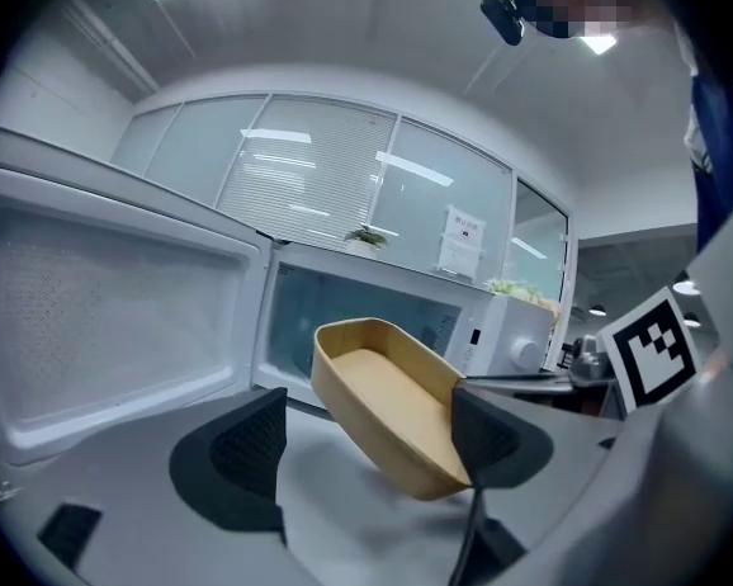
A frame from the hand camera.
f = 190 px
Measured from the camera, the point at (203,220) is fifteen centimetres away.
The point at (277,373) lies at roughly twenty-eight centimetres from the camera.
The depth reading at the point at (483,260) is one hundred twenty-nine centimetres.
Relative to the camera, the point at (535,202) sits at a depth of one hundred forty centimetres.
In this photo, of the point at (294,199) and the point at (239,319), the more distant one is the point at (294,199).
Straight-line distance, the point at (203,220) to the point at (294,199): one hundred eighteen centimetres.
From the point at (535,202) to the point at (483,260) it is one hundred one centimetres.
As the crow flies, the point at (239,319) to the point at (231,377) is nine centimetres.
